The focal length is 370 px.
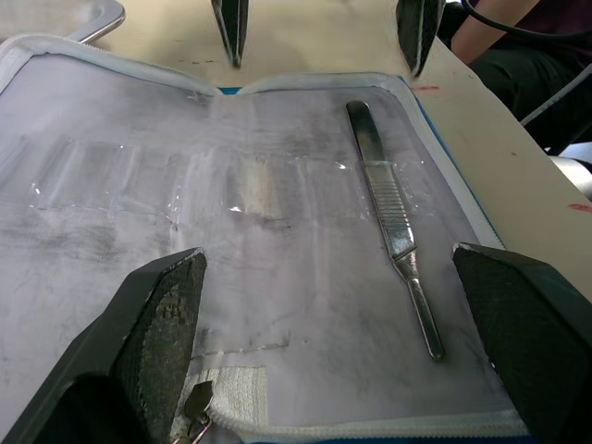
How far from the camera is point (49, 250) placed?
9.5 cm

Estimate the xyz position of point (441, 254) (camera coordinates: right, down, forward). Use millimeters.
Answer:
(41, 9, 101)

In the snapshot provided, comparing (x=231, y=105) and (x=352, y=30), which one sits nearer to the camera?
(x=231, y=105)

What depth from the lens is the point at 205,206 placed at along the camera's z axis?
11.1 centimetres

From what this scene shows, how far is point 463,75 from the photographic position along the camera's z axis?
18.9 centimetres

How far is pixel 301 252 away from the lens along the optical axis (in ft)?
0.332

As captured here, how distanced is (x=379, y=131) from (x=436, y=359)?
0.278ft

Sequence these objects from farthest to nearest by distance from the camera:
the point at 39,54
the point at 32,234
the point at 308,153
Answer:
the point at 39,54
the point at 308,153
the point at 32,234

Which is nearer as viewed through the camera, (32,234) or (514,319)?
(514,319)

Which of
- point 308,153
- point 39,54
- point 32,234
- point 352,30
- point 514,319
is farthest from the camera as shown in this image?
point 352,30

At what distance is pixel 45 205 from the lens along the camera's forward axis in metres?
0.104

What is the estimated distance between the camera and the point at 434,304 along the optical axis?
0.092 metres

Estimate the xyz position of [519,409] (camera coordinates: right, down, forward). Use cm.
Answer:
(4.4, 3.7, 7.0)

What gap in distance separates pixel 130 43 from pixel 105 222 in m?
0.139

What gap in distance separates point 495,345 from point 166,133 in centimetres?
12.1

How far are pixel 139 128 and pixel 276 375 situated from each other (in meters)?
0.102

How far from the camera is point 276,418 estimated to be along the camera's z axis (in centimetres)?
7.5

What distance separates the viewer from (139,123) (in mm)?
136

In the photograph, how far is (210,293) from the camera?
0.094m

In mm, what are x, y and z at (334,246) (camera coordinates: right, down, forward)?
(11, 7, 102)

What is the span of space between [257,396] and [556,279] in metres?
0.064

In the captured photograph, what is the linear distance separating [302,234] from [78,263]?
6.0 cm

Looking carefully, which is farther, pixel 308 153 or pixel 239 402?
pixel 308 153
